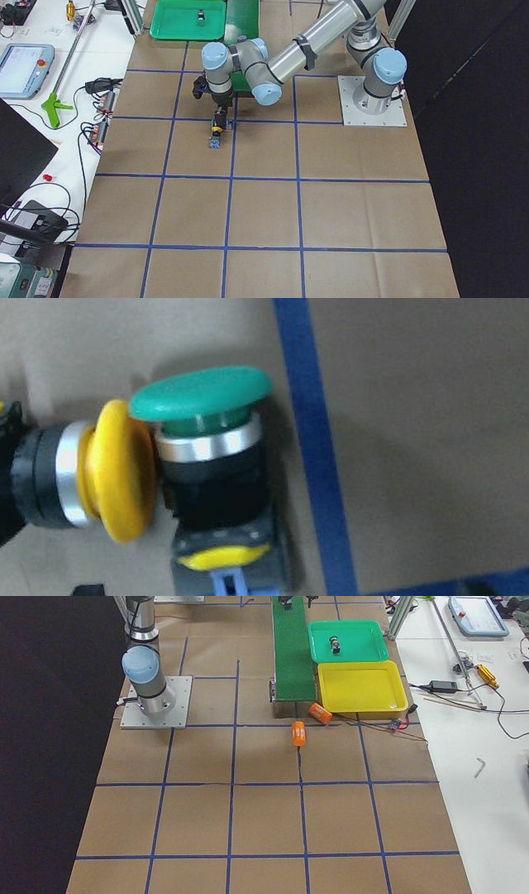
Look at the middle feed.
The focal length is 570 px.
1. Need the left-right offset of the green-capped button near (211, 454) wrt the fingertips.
left: 1.9 cm
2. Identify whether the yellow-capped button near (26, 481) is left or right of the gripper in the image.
left
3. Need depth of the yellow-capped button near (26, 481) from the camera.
15.3 cm
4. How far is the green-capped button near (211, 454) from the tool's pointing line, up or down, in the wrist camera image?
up: 4.0 cm
